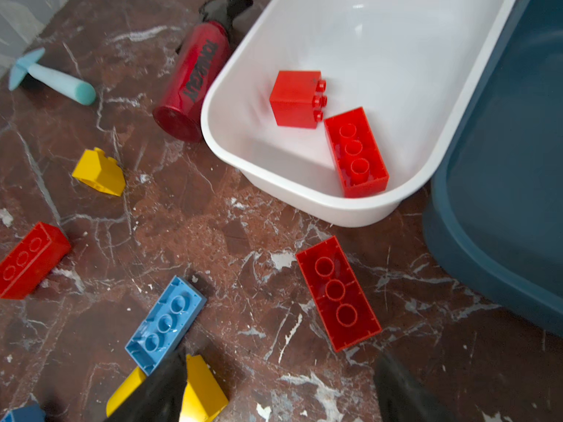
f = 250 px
**Question:** Which horizontal direction in the frame leads the teal-blue container at (532, 213) to the white container at (400, 56)?
A) left
B) right
**Answer:** A)

**Question:** Getting the white container at (400, 56) to the yellow lego at (99, 172) means moving it which way on screen, right or left?
A) left
B) right
**Answer:** A)

**Question:** Would a robot that picked up the red lego at (346, 313) and carried it to the yellow lego at (99, 172) need to move it farther from the camera or closer to the camera?
A) farther
B) closer
**Answer:** A)

**Question:** What's the vertical direction in the image for the gripper to retreat from the teal-blue container at (532, 213)?
A) up
B) down
**Answer:** B)

